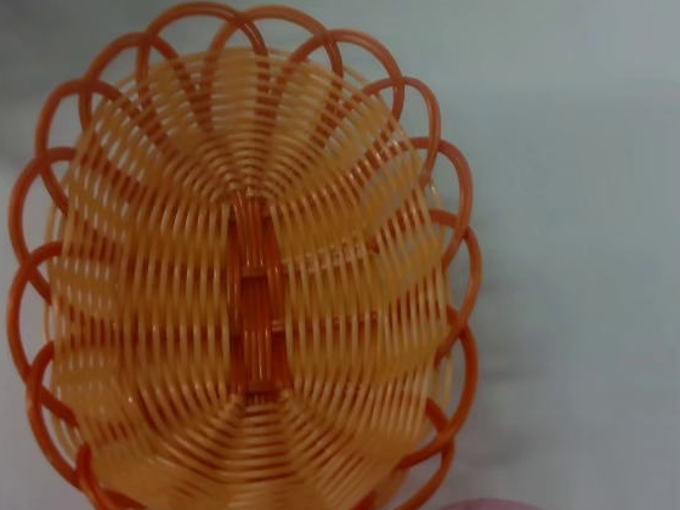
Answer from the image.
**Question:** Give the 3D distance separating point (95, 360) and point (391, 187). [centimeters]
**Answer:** 10.3

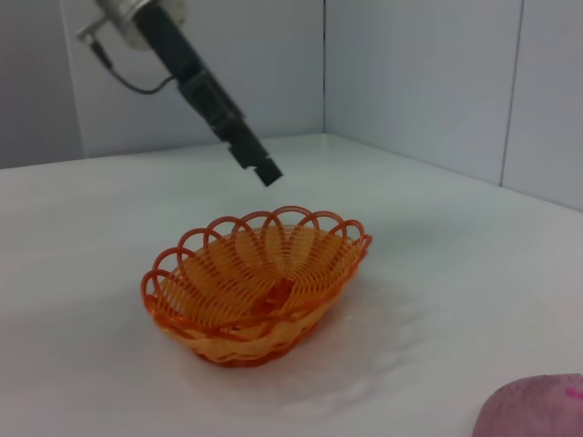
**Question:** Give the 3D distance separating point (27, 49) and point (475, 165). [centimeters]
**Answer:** 62.9

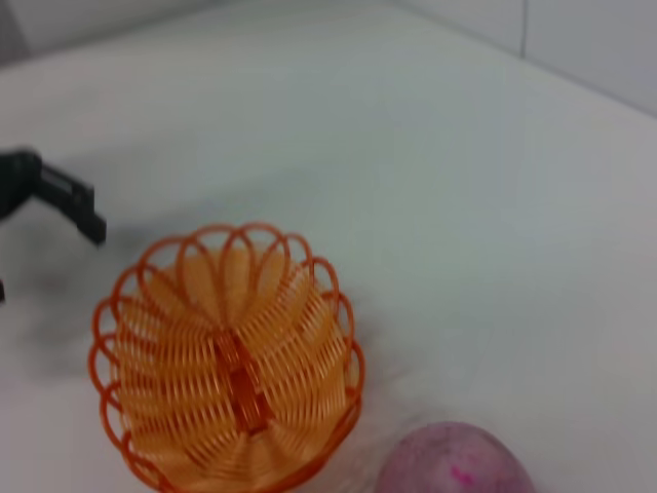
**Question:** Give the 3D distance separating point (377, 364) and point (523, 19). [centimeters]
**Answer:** 38.6

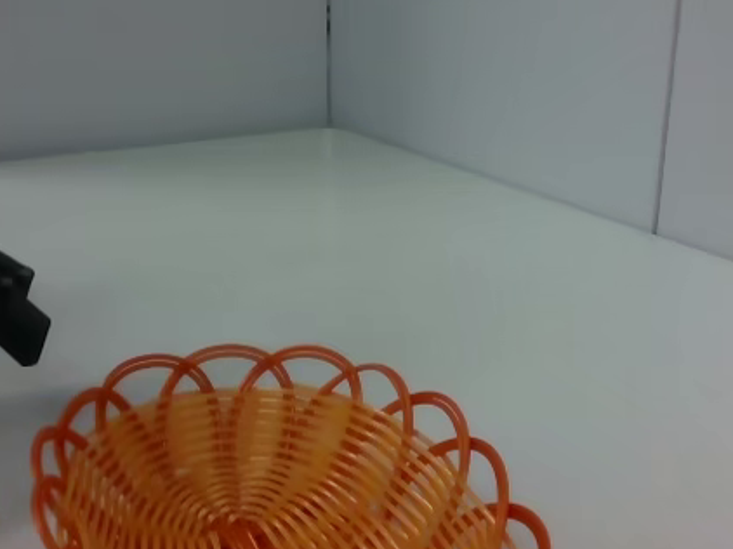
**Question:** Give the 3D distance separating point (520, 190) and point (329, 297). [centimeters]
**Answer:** 25.8

